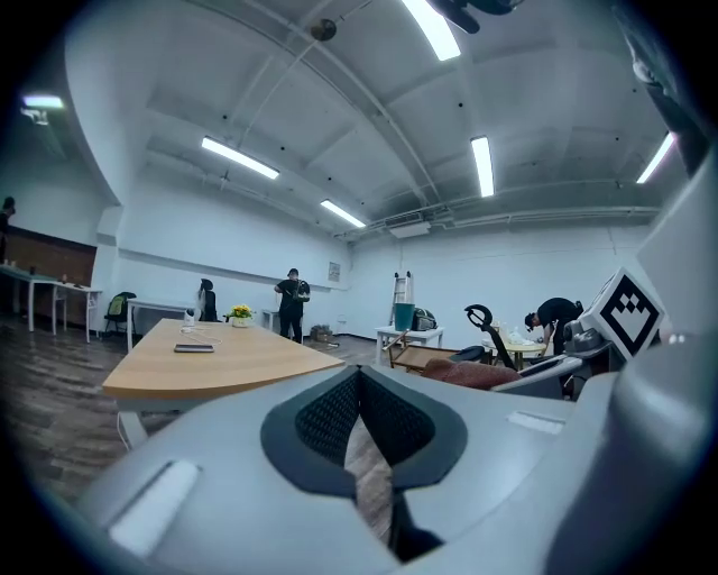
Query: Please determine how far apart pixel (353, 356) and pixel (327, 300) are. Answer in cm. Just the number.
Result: 210.0
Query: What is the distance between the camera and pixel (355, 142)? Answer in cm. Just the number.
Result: 219.6
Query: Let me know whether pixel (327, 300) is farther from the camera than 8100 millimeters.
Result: No
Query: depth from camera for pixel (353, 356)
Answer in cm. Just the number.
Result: 310.0
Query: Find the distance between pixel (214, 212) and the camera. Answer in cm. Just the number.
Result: 252.3
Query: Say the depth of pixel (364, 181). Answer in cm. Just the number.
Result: 309.0
